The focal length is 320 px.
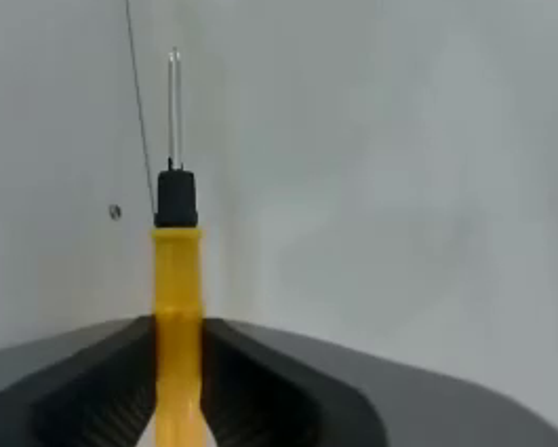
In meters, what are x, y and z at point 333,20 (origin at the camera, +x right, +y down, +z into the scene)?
(0.036, -0.110, 0.160)

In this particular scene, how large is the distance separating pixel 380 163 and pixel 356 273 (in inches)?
2.14

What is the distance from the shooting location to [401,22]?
0.15 m

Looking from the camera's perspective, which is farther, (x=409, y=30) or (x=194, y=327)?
(x=409, y=30)

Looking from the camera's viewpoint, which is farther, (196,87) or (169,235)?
(196,87)

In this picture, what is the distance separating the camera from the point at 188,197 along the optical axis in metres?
0.11

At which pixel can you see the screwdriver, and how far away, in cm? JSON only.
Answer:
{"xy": [175, 292], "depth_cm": 10.9}

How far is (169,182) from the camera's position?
10.6 cm

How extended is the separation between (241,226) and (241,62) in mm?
92

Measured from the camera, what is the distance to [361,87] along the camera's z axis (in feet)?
0.53

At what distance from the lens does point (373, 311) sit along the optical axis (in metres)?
0.16

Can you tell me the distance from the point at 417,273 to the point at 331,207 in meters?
0.05

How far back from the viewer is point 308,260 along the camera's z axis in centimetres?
16.6

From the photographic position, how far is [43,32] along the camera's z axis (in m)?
0.10

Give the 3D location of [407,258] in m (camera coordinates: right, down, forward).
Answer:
(0.063, 0.018, 0.162)

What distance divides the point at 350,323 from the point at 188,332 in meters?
0.09

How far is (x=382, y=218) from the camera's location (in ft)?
0.53

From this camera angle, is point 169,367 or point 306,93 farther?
point 306,93
